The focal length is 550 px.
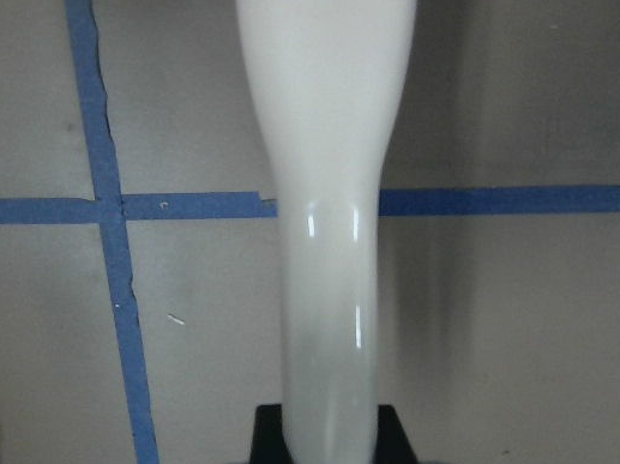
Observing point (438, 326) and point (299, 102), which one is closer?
point (299, 102)

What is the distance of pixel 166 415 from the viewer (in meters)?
0.23

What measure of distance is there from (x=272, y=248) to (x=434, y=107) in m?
0.07

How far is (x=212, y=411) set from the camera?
0.23 meters

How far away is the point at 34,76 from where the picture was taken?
182 millimetres

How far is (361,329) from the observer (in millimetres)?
119

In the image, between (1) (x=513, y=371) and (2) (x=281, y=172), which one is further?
(1) (x=513, y=371)

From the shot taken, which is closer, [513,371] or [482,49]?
[482,49]

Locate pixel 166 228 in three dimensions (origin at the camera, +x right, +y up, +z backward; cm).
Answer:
(-5.3, 0.1, -20.1)

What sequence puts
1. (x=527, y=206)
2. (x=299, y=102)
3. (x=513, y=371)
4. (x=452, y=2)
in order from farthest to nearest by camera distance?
(x=513, y=371)
(x=527, y=206)
(x=452, y=2)
(x=299, y=102)

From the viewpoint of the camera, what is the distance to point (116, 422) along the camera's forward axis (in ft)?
0.77

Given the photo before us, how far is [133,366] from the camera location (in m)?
0.22

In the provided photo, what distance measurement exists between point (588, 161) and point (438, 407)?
0.360ft

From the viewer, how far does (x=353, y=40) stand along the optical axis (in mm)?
106

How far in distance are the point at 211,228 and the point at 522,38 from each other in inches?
4.76

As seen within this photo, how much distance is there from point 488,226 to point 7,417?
0.700ft

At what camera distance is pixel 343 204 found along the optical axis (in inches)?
4.47

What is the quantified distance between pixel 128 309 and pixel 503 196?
14.5 cm

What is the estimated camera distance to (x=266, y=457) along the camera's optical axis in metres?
0.13

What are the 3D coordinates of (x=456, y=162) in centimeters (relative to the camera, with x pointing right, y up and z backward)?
(5.0, 2.4, -19.1)

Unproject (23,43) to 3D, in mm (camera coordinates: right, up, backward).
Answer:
(-94, 62, -179)

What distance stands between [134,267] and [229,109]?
2.78 inches

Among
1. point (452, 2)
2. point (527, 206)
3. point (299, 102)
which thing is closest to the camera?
point (299, 102)
